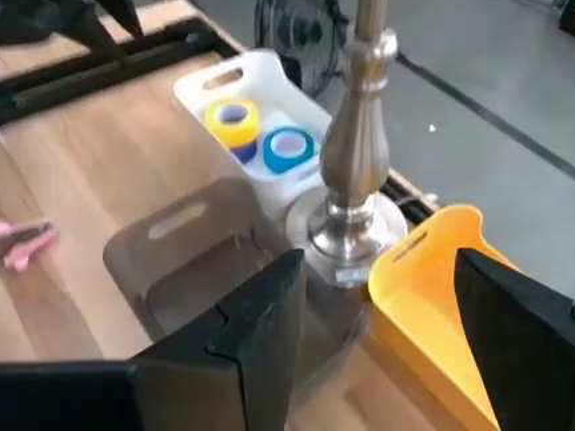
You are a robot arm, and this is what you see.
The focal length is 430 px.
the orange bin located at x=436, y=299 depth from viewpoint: 42.7 cm
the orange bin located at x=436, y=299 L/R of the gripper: right
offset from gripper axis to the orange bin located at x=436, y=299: right 7.8 cm, down 19.5 cm
